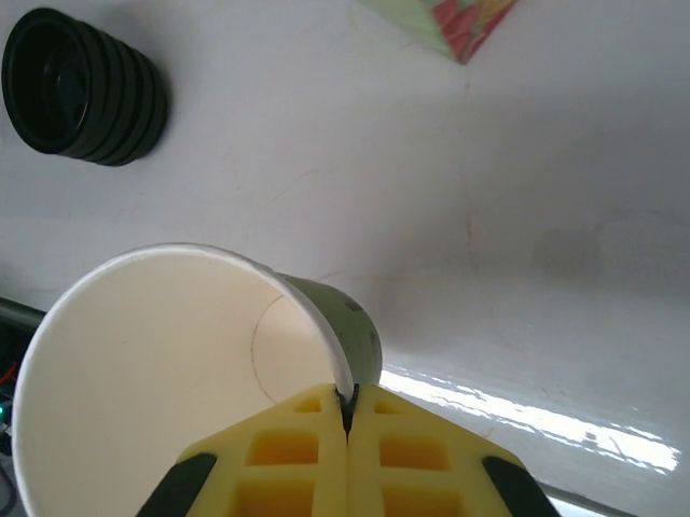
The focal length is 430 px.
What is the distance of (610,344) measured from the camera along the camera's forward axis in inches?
7.56

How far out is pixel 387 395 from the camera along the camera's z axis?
0.085m

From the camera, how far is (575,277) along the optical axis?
0.650ft

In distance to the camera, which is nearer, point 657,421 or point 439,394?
point 657,421

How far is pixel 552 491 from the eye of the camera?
0.671ft

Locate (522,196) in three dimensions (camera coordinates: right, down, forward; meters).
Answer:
(0.088, -0.031, 0.208)

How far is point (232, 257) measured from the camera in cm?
9.0

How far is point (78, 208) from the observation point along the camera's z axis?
36.9 centimetres

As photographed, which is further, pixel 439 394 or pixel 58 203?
pixel 58 203

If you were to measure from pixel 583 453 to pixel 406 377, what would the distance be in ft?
0.297

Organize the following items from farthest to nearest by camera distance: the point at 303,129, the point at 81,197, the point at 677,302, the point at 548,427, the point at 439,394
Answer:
the point at 81,197 → the point at 303,129 → the point at 439,394 → the point at 548,427 → the point at 677,302

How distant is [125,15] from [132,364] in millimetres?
328

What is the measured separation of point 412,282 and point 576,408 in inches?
3.90

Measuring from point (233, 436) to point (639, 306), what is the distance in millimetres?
191

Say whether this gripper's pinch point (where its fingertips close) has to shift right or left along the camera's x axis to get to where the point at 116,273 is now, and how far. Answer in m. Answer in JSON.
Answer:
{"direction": "left", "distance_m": 0.056}

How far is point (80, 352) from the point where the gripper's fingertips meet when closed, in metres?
0.074

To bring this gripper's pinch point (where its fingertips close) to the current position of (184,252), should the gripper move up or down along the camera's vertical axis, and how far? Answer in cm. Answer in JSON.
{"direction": "up", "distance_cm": 3.5}

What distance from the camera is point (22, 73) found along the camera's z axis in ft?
0.945

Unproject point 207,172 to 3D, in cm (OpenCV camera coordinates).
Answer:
(-9.6, -6.1, 30.0)

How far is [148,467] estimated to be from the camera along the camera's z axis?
0.128 metres

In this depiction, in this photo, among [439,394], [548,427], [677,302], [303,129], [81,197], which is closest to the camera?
[677,302]

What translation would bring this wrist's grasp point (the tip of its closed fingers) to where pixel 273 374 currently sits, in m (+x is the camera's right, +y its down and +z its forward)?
(-0.031, 0.015, 0.085)

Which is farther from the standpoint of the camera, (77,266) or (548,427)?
(77,266)

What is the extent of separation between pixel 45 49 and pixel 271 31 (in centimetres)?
15.7

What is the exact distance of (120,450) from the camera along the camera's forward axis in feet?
0.403

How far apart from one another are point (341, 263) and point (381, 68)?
114 mm

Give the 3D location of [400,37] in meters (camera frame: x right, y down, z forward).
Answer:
(0.032, -0.123, 0.234)
